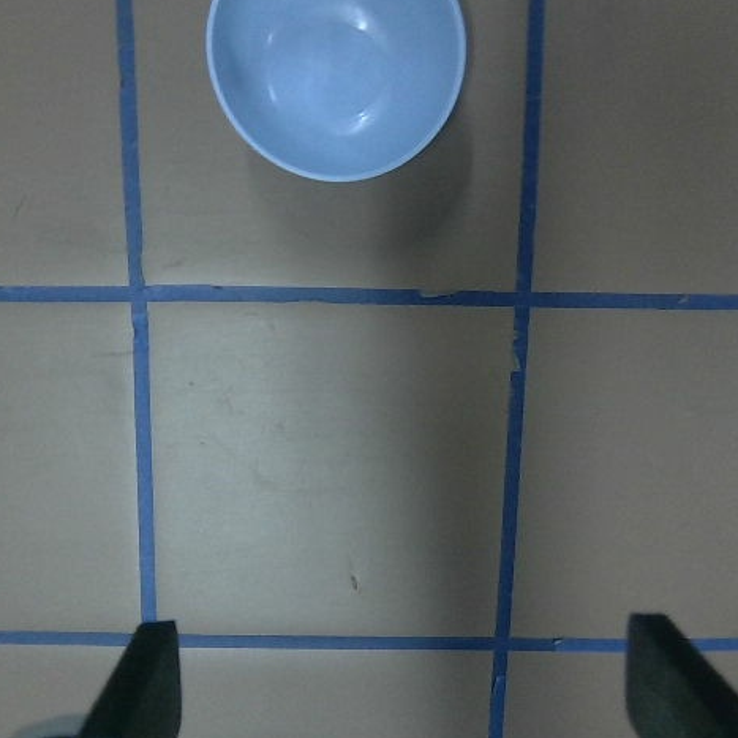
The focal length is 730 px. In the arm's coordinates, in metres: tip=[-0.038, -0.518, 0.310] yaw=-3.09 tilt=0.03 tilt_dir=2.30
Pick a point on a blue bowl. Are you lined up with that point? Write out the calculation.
Blue bowl: pixel (338, 82)
Spot straight below the gripper: (353, 392)
Error right in the image ≈ -0.004 m
Error up in the image ≈ 0.187 m
Image right, in the arm's axes = (cos(yaw), sin(yaw)) = (cos(-3.09), sin(-3.09)) = (-0.999, -0.052)
Image up, in the arm's axes = (-sin(yaw), cos(yaw)) = (0.052, -0.999)
Move = error right × image right + error up × image up = -0.004 × (-0.999, -0.052) + 0.187 × (0.052, -0.999) = (0.014, -0.187) m
Target = tip + move = (-0.038, -0.518) + (0.014, -0.187) = (-0.024, -0.705) m
Distance to move = √(0.014² + (-0.187)²) = 0.188 m
Lined up (within 0.02 m)? 0.188 ≥ 0.02, so no
